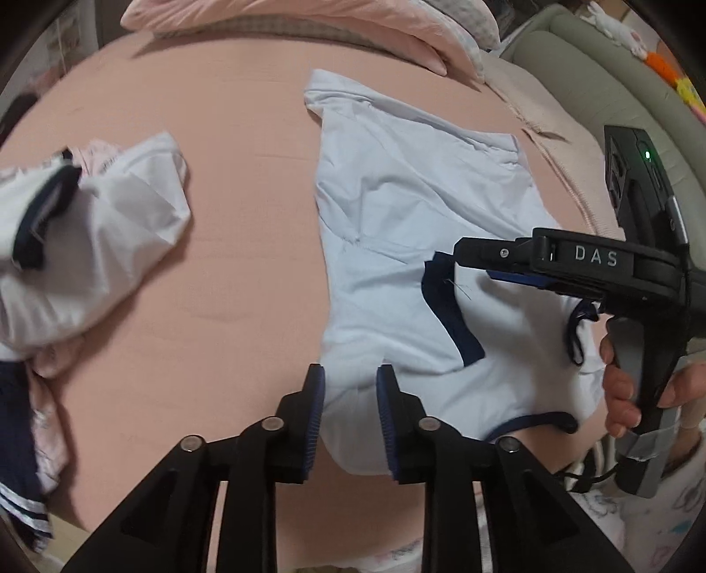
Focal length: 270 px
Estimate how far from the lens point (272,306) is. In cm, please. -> Depth: 18.8 centimetres.
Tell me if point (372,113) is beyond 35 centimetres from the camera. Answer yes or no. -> No.
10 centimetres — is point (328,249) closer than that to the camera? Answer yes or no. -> No.
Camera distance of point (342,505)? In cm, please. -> I'd say 14.7 centimetres.
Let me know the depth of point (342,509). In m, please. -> 0.146 metres from the camera.
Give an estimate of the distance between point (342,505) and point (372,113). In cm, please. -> Estimated: 38.2 centimetres.
